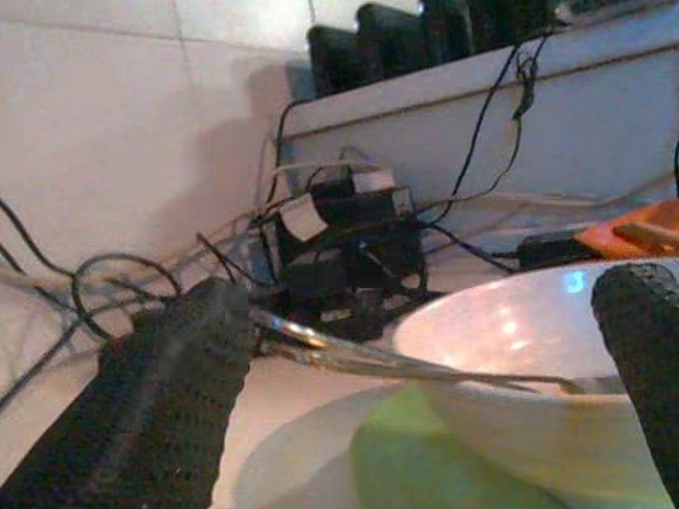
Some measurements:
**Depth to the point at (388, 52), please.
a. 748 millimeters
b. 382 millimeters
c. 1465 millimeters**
a. 748 millimeters

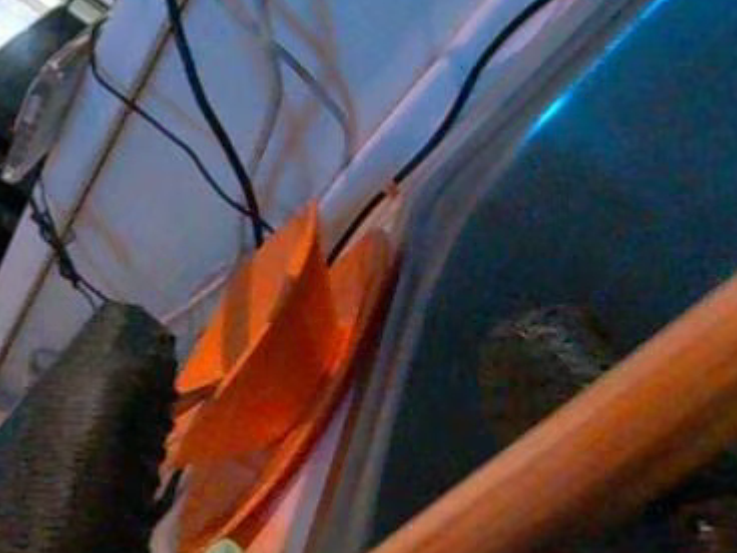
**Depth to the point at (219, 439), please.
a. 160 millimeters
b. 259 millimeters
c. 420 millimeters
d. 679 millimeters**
c. 420 millimeters

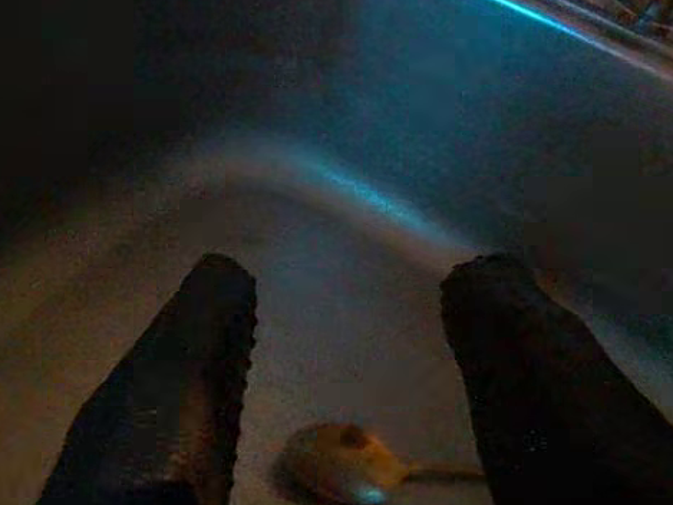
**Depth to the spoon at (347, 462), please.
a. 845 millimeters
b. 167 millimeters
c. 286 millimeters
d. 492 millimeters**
c. 286 millimeters

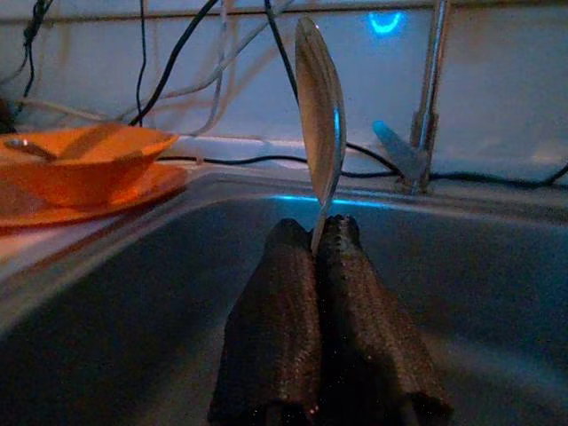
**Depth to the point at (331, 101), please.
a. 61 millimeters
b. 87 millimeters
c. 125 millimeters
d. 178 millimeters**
b. 87 millimeters

